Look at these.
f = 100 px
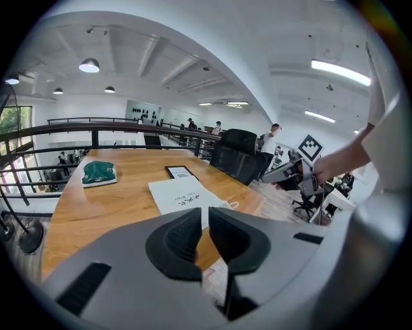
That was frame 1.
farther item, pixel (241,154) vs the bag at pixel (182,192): pixel (241,154)
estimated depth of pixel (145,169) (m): 0.54
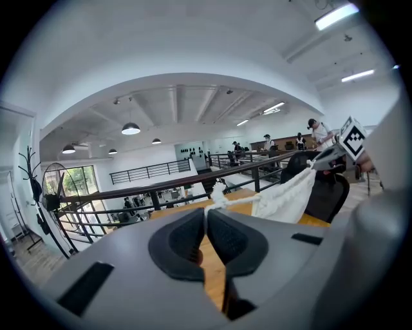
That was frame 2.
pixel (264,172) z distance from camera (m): 2.73
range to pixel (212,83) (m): 1.10
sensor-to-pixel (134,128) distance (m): 2.06
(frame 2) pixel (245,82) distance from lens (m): 1.12
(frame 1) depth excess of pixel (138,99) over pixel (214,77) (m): 0.81
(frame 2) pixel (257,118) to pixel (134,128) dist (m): 6.32
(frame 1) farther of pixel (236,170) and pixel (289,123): pixel (289,123)
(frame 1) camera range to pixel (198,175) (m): 0.65
